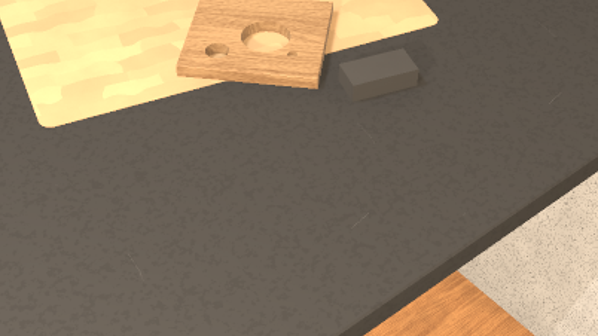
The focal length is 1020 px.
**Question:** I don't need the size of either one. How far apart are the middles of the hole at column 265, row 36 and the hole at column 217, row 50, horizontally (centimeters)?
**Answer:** roughly 5.5 centimetres

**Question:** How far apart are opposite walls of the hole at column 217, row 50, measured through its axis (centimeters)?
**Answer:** roughly 2.5 centimetres

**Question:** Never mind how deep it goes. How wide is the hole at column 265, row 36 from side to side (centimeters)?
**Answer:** roughly 5.3 centimetres

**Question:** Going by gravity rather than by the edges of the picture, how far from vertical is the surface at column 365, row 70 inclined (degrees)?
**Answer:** roughly 90 degrees

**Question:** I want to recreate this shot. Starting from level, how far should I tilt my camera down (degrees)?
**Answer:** roughly 45 degrees

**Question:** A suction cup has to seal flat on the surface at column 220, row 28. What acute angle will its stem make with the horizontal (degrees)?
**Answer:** roughly 90 degrees

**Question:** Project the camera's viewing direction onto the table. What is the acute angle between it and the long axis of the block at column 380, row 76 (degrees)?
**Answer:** roughly 69 degrees

